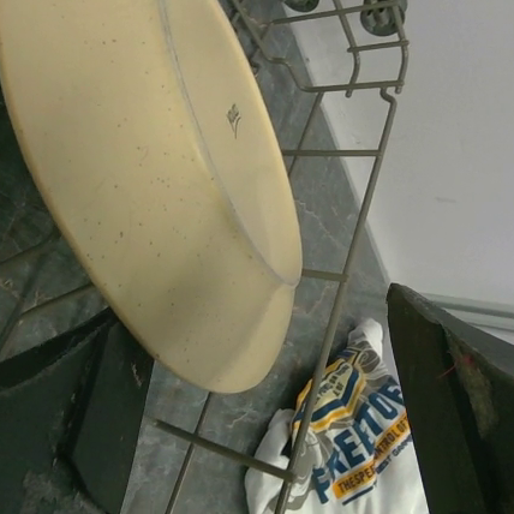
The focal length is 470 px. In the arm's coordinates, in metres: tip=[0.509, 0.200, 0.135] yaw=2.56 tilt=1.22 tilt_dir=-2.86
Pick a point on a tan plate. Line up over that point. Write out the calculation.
Tan plate: pixel (136, 109)
Spot straight below the gripper: (50, 271)
Offset right in the image ≈ -0.048 m (as if seen from straight overhead; perspective puts the point's pixel right of the landing spot)
Offset up in the image ≈ 0.052 m
Image right, in the arm's axes = (cos(yaw), sin(yaw)) = (cos(2.56), sin(2.56)) = (-0.836, 0.549)
Image up, in the arm's axes = (-sin(yaw), cos(yaw)) = (-0.549, -0.836)
Move = offset right × image right + offset up × image up = -0.048 × (-0.836, 0.549) + 0.052 × (-0.549, -0.836) = (0.012, -0.070) m
Goal = tip + move = (0.509, 0.200) + (0.012, -0.070) = (0.521, 0.130) m
Distance to move = √(0.012² + (-0.070)²) = 0.071 m
Already lined up (within 0.02 m)? 0.071 ≥ 0.02, so no
